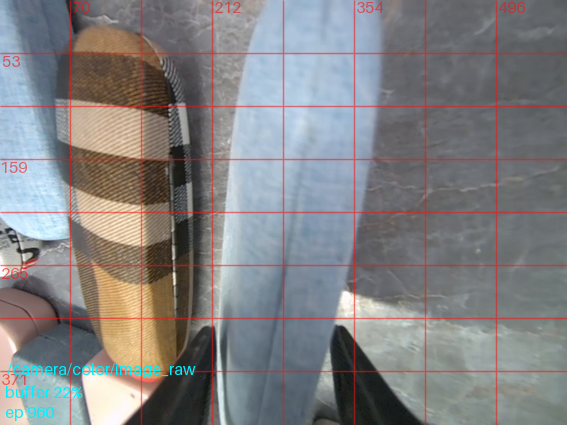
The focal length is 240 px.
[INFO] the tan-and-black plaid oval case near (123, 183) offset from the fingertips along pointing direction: 2.0 centimetres
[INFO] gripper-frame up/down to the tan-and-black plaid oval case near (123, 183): up 5.5 centimetres
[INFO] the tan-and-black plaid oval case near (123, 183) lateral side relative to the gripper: left
